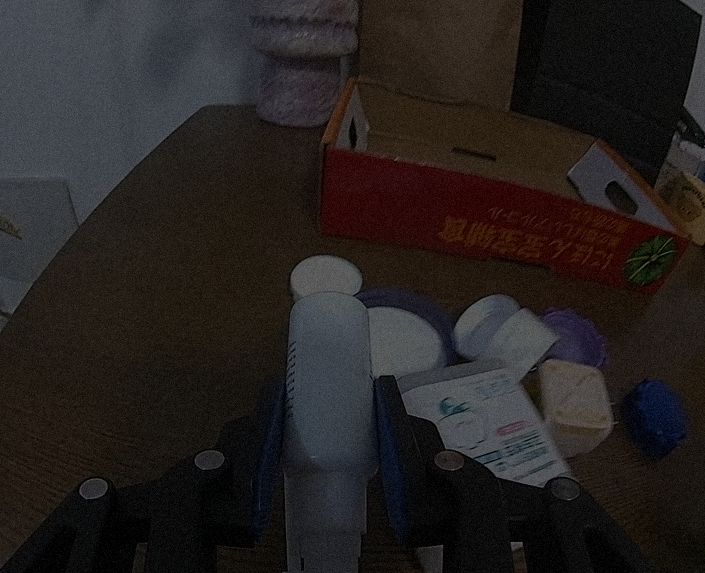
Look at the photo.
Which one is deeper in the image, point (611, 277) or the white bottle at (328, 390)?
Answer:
point (611, 277)
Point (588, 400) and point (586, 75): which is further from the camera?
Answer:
point (586, 75)
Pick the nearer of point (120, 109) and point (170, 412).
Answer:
point (170, 412)
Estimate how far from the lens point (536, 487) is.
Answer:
7.2 centimetres
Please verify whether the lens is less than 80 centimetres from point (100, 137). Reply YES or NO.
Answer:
YES
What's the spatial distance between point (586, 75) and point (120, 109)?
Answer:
69.7 centimetres
